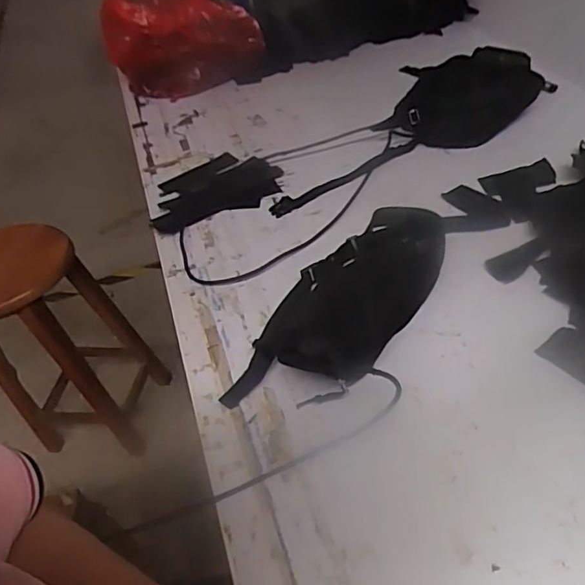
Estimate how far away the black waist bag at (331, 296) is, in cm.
59.6
